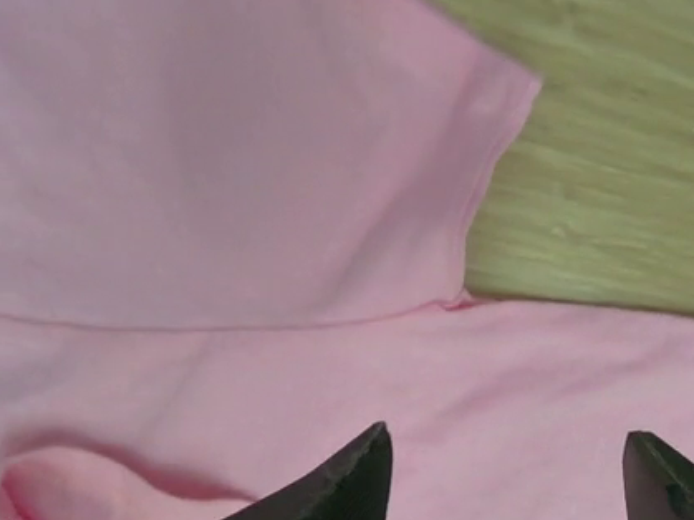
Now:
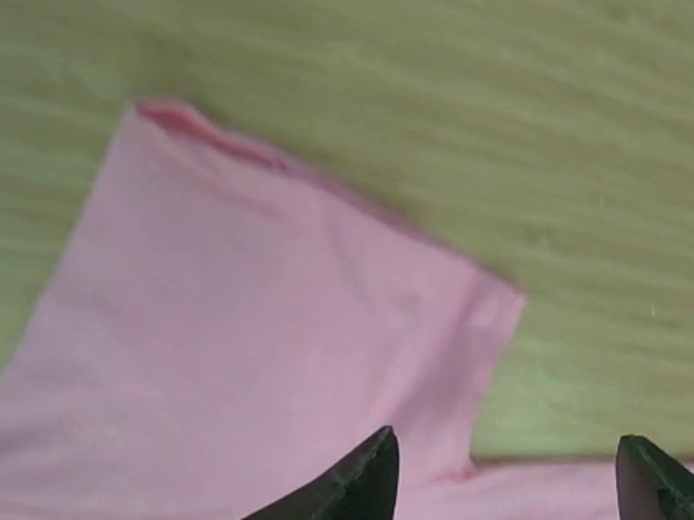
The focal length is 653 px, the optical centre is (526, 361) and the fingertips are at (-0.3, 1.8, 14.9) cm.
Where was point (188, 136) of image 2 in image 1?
out of view
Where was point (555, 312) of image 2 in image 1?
[576, 114]
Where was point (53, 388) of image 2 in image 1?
out of view
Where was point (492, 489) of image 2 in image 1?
[492, 327]
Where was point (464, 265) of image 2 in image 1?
[466, 40]
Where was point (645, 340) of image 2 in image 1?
[684, 163]
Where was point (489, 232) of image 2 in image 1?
[499, 1]
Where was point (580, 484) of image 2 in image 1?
[598, 334]
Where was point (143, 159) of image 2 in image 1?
out of view
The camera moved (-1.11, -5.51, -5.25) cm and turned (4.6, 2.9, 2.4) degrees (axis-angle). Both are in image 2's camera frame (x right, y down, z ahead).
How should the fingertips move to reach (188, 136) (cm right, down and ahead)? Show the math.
Same point in image 1: out of view, so can't triangulate
Estimated depth ≈ 25.5 cm
Right of the camera ≈ -13.4 cm
Down from the camera ≈ -8.9 cm
Offset = (right, down, depth) - fingertips = (-13.4, -8.9, 25.5) - (-0.3, 1.8, 14.9) = (-13.1, -10.7, 10.6) cm
Between the fingers? no
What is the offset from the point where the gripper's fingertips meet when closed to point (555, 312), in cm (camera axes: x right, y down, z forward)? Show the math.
Same point in image 1: (576, 114)
Lens distortion: small
Corrected for the turn = (576, 114) rotated by (-4.6, -2.9, -2.4) degrees = (533, 172)
Disparity in y = 172 - 312 = -140 px
Pixels from centre = 172 - 361 = -189 px
Depth = (focal length * move down - pixels from centre * move ahead) / disparity = (653 * (-5.51) - (-189) * (-5.25)) / (-140) = (-3598.03 - 992.25) / (-140) = -4590.28 / (-140) = 32.8 cm
Right of the camera = (x - centre x) * depth / focal length = (555 - 526) * 32.8 / 653 = 1.5 cm
Down from the camera = (y - centre y) * depth / focal length = (312 - 361) * 32.8 / 653 = -2.5 cm
Offset = (right, down, depth) - fingertips = (1.5, -2.5, 32.8) - (-0.3, 1.8, 14.9) = (1.8, -4.3, 17.9) cm
Between the fingers? no
